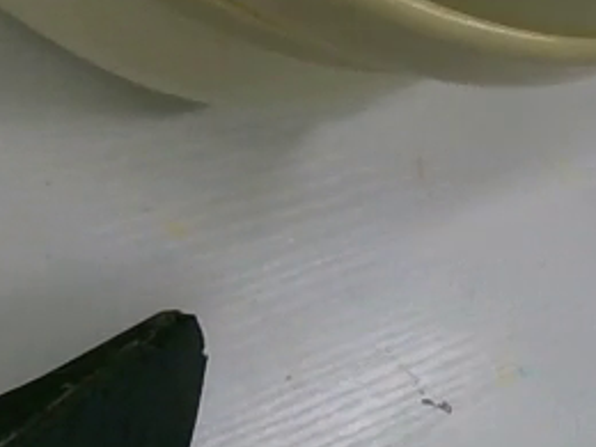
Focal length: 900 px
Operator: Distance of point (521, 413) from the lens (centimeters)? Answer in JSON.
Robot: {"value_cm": 26.7}
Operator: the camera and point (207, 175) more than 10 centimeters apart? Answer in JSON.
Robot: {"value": true}
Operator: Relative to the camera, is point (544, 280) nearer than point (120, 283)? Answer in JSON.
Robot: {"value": false}
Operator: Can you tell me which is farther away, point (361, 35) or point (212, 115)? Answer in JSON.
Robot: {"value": "point (212, 115)"}
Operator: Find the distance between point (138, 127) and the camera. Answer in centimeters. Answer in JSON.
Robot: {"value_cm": 23.3}
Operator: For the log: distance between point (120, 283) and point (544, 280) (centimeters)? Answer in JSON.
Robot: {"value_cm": 13.1}
